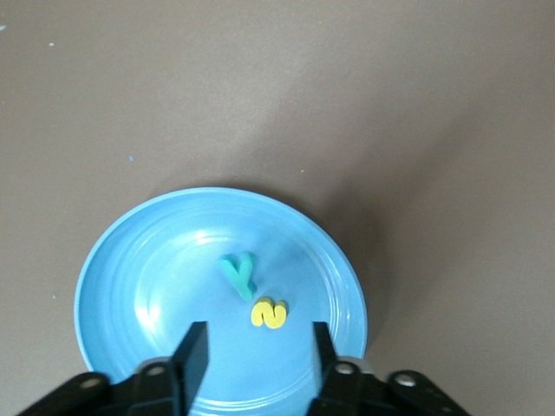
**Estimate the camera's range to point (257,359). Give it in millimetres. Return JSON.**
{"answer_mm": 248}

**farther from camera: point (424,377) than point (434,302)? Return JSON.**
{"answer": false}

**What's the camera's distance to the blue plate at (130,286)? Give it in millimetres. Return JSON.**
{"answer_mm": 239}

